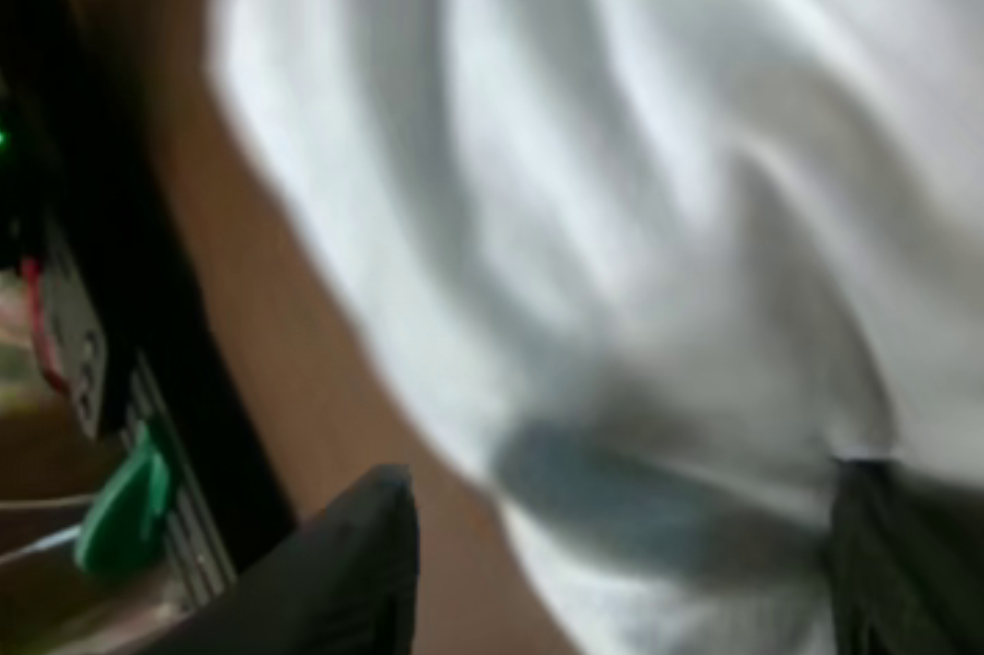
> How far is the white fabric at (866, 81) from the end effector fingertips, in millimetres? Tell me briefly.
About 54mm.
